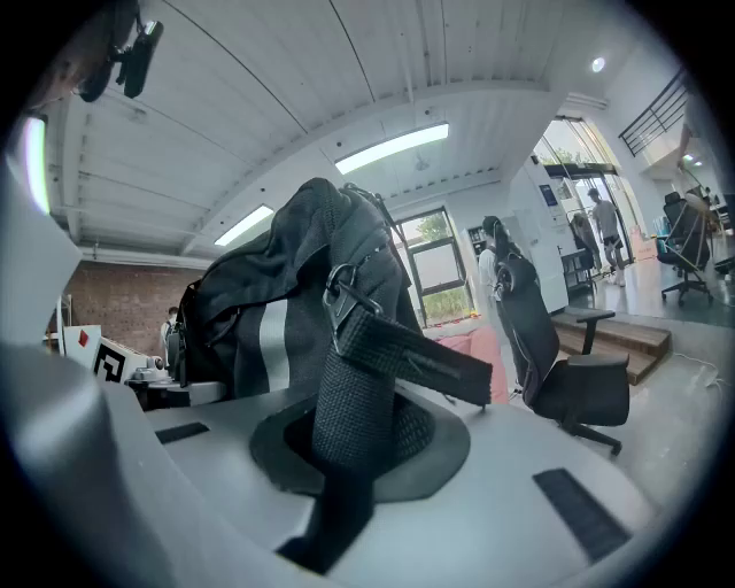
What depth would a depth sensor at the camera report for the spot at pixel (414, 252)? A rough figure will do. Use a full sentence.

The camera sees the spot at pixel (414, 252) at a depth of 3.3m.

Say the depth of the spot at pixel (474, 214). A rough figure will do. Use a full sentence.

In camera coordinates, the spot at pixel (474, 214) has a depth of 2.6m.

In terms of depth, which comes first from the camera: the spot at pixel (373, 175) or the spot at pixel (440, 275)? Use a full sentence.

Between the spot at pixel (373, 175) and the spot at pixel (440, 275), the one more in the foreground is the spot at pixel (373, 175).

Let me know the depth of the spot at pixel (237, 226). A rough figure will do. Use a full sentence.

Along the camera's viewing axis, the spot at pixel (237, 226) is 2.0m out.

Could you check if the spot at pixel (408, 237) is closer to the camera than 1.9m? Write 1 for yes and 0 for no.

0

